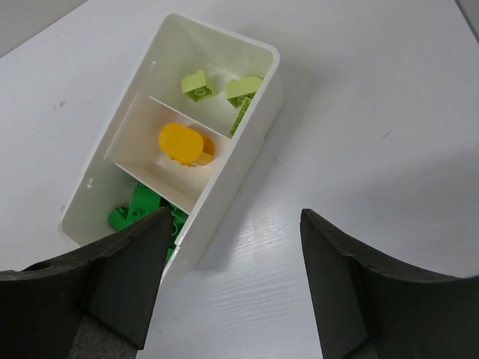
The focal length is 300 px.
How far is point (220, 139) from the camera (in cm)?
36.2
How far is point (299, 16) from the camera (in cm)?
35.4
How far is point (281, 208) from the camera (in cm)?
33.7
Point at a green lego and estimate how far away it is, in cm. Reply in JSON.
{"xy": [198, 86], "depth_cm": 34.4}
